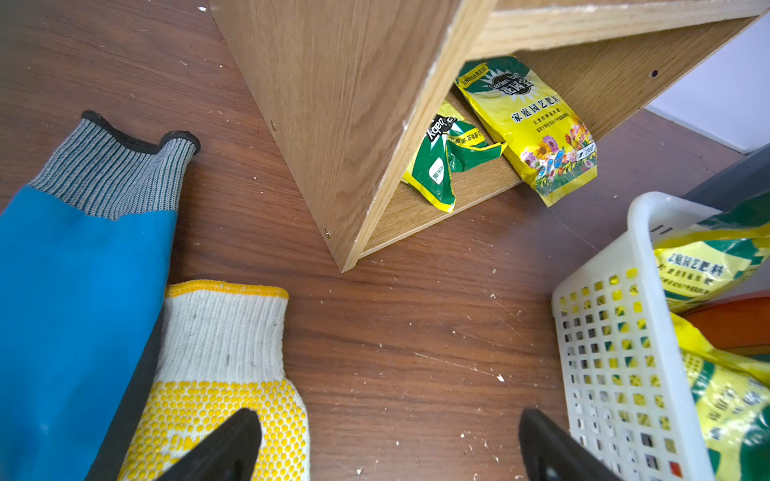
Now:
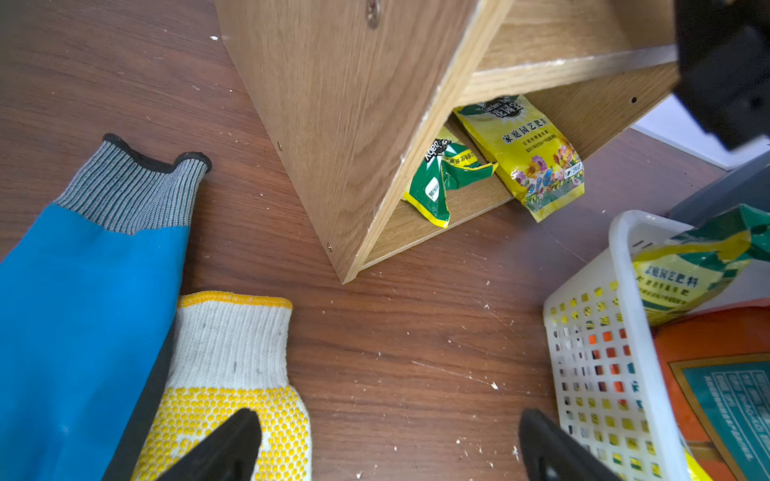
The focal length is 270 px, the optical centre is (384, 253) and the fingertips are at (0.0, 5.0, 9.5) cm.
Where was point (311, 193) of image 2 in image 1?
[306, 174]
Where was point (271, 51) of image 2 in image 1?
[259, 14]
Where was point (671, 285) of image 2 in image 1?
[693, 274]
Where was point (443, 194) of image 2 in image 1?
[448, 176]
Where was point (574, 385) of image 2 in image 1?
[585, 378]
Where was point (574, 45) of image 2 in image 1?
out of view
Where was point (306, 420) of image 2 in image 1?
[303, 415]
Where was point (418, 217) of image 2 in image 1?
[421, 201]
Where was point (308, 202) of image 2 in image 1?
[304, 185]
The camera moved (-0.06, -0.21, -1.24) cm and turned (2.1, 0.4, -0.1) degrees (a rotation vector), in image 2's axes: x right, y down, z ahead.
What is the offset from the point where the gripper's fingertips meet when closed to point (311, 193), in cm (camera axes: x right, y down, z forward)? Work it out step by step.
Match in image 1: (306, 174)
Lens distortion: small
With the camera's turn undone = (306, 174) rotated by (-2.1, -0.4, 0.1) degrees = (305, 184)
Parallax in y = 184 − 193 = -9 px, too small to triangulate
Depth ≈ 20.6 cm
Right of the camera ≈ -5.6 cm
Down from the camera ≈ -4.4 cm
Offset = (right, down, depth) − fingertips = (-5.6, -4.4, 20.6) − (0.0, 5.0, 9.5) = (-5.6, -9.4, 11.1) cm
If I closed now, would that point be between the fingertips? no
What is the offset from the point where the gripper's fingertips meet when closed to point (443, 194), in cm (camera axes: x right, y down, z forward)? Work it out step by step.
Match in image 1: (448, 176)
Lens distortion: small
With the camera's turn undone = (448, 176) rotated by (-2.1, -0.4, 0.1) degrees = (446, 187)
Parallax in y = 187 − 194 = -7 px, too small to triangulate
Depth ≈ 22.9 cm
Right of the camera ≈ 5.0 cm
Down from the camera ≈ -4.7 cm
Offset = (right, down, depth) − fingertips = (5.0, -4.7, 22.9) − (0.0, 5.0, 9.5) = (5.0, -9.7, 13.4) cm
If I closed now, would that point be between the fingertips? no
